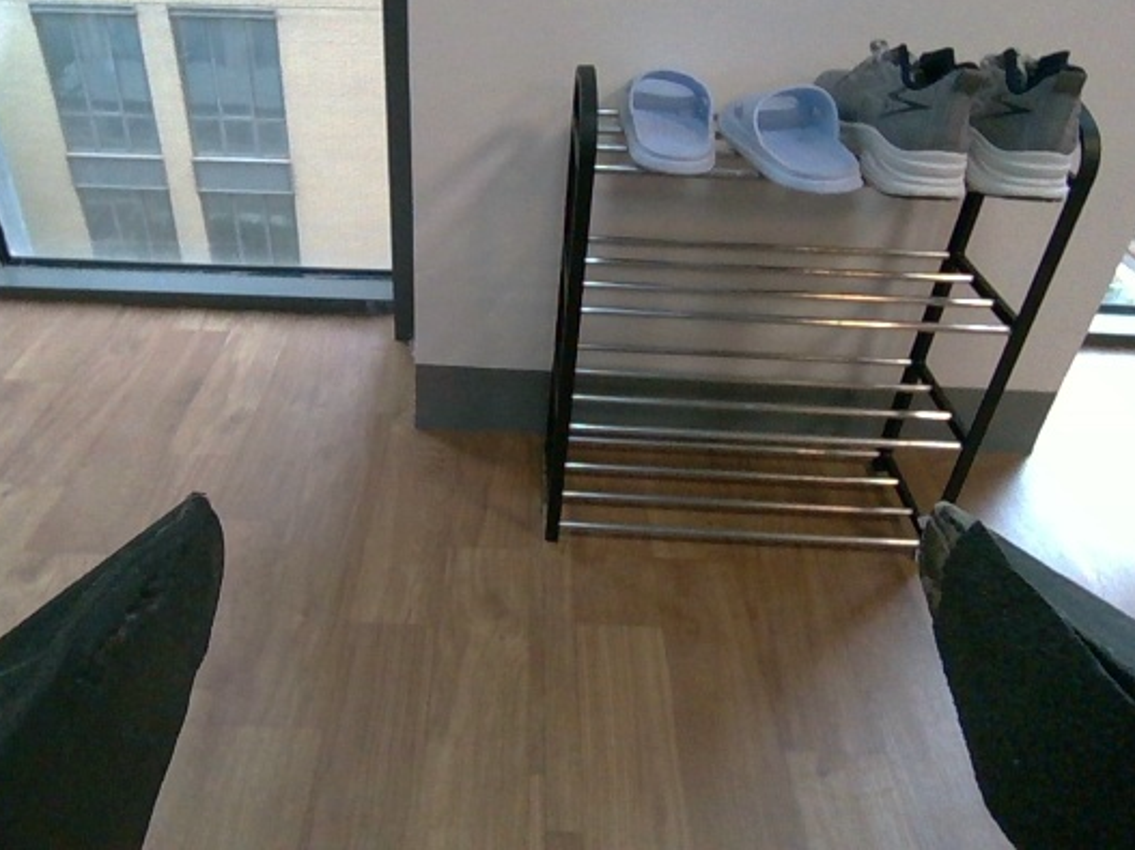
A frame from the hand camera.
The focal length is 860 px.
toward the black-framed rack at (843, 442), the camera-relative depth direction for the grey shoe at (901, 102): farther
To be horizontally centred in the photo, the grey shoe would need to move left.
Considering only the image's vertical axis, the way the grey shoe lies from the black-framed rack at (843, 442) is up.
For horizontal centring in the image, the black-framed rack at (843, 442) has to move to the left.
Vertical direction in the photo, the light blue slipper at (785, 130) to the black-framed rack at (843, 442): down.
